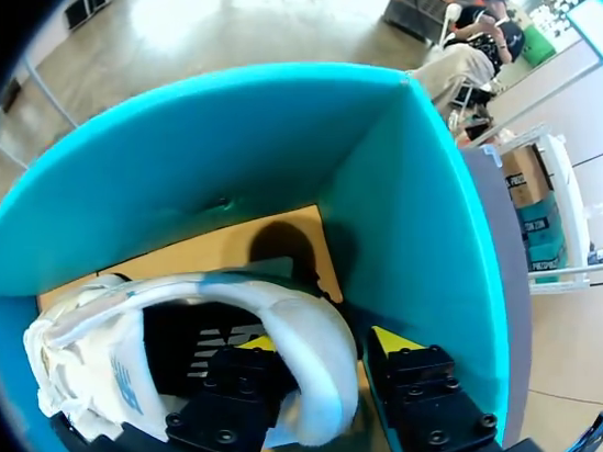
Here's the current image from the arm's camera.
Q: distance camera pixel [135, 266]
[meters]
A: 0.155 meters
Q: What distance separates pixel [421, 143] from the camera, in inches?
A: 2.5 inches
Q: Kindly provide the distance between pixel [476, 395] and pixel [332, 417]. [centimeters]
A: 5.9 centimeters
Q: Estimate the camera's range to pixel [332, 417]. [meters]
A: 0.049 meters
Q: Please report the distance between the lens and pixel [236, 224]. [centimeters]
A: 17.6 centimeters
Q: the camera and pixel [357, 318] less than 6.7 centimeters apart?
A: nope
